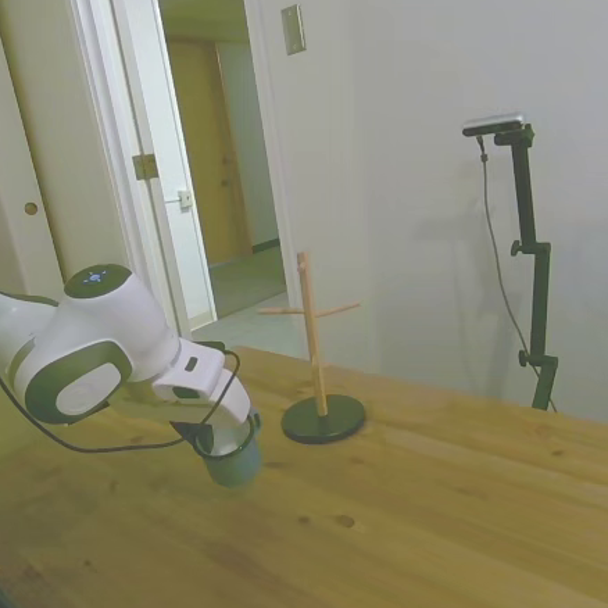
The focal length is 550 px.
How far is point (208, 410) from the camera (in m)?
0.707
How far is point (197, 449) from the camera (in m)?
0.805
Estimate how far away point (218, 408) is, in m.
0.698
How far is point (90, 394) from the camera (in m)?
0.582
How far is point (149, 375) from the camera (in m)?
0.647
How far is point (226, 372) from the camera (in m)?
0.700
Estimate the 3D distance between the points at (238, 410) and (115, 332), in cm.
19.3
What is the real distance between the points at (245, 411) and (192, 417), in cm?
7.4
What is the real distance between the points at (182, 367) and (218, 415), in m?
0.087
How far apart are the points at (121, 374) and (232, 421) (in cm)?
17.2
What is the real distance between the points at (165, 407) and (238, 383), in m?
0.107
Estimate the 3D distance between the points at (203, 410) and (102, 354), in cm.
17.7
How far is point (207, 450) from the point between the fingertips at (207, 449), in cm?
2.2
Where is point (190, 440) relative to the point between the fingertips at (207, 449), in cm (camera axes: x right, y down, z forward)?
-1.8, -2.1, -3.1
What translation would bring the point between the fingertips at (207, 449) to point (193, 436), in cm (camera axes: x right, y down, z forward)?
-1.1, -3.0, -4.1
